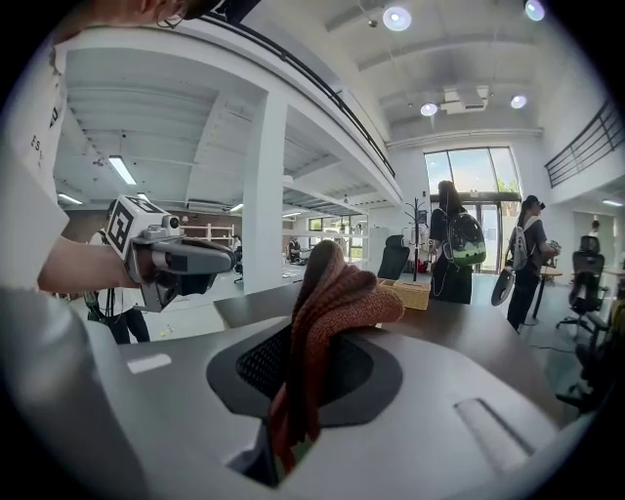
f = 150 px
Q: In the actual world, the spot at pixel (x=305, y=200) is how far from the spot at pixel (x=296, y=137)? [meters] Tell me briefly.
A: ~1.16 m
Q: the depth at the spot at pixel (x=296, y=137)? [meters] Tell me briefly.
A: Close to 2.11 m.
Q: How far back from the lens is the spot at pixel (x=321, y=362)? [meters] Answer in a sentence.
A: It's 0.08 m away.
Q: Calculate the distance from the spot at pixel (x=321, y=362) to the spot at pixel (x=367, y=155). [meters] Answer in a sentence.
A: It comes to 3.24 m.
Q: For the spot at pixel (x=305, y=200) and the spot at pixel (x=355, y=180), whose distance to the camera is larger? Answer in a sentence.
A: The spot at pixel (x=355, y=180) is more distant.
